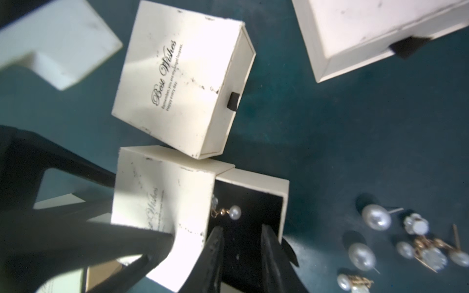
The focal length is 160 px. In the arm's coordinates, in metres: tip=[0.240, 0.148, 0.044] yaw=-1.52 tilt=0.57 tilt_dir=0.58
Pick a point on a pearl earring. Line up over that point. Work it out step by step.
Pearl earring: at (234, 212)
Going straight down, the gripper lands at: (237, 237)
Offset right in the picture ≈ -0.001 m
Offset up in the picture ≈ 0.014 m
Picture right, in the arm's axes = (cos(yaw), sin(yaw)) = (cos(-1.52), sin(-1.52)) = (0.051, -0.999)
Picture up, in the arm's axes = (-sin(yaw), cos(yaw)) = (0.999, 0.051)
Move = offset right · picture right + offset up · picture up = -0.001 · (0.051, -0.999) + 0.014 · (0.999, 0.051) = (0.014, 0.002) m
Goal = tip + move = (0.240, 0.148) + (0.014, 0.002) = (0.254, 0.150) m
Length of the move = √(0.014² + 0.002²) = 0.014 m
Lined up before the move (within 0.02 m)? 0.014 < 0.02, so yes
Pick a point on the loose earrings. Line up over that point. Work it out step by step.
Loose earrings: at (375, 218)
Going straight down, the gripper lands at: (237, 237)
Offset right in the picture ≈ 0.078 m
Offset up in the picture ≈ 0.011 m
Picture right, in the arm's axes = (cos(yaw), sin(yaw)) = (cos(-1.52), sin(-1.52)) = (0.051, -0.999)
Picture up, in the arm's axes = (-sin(yaw), cos(yaw)) = (0.999, 0.051)
Move = offset right · picture right + offset up · picture up = 0.078 · (0.051, -0.999) + 0.011 · (0.999, 0.051) = (0.015, -0.077) m
Goal = tip + move = (0.240, 0.148) + (0.015, -0.077) = (0.255, 0.071) m
Length of the move = √(0.015² + (-0.077)²) = 0.078 m
Lined up before the move (within 0.02 m)? 0.078 ≥ 0.02, so no
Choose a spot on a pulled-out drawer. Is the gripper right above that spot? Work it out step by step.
Pulled-out drawer: at (284, 198)
Going straight down, the gripper lands at: (237, 237)
Offset right in the picture ≈ 0.027 m
Offset up in the picture ≈ 0.024 m
Picture right, in the arm's axes = (cos(yaw), sin(yaw)) = (cos(-1.52), sin(-1.52)) = (0.051, -0.999)
Picture up, in the arm's axes = (-sin(yaw), cos(yaw)) = (0.999, 0.051)
Move = offset right · picture right + offset up · picture up = 0.027 · (0.051, -0.999) + 0.024 · (0.999, 0.051) = (0.025, -0.026) m
Goal = tip + move = (0.240, 0.148) + (0.025, -0.026) = (0.265, 0.122) m
Length of the move = √(0.025² + (-0.026)²) = 0.036 m
Lined up (within 0.02 m)? 0.036 ≥ 0.02, so no
